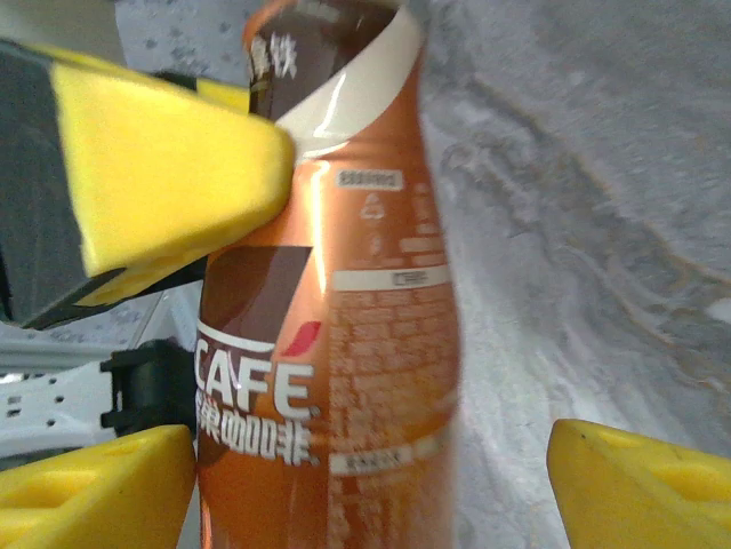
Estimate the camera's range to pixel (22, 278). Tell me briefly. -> Somewhere near 9.4 centimetres.
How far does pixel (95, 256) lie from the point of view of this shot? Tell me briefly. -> Depth: 7.7 centimetres.
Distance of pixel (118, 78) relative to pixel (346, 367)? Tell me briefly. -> ~6.4 centimetres
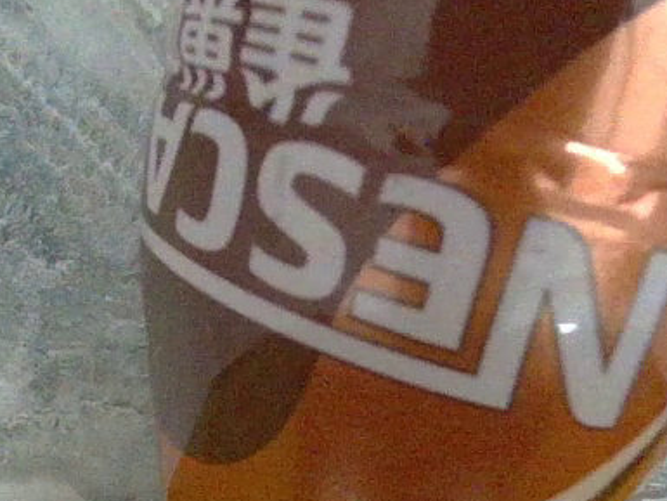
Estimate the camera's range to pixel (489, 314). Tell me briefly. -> Somewhere near 4.2 centimetres.
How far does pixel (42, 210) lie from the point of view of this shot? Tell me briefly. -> Depth: 9.5 centimetres.
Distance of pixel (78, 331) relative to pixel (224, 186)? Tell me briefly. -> ~6.1 centimetres
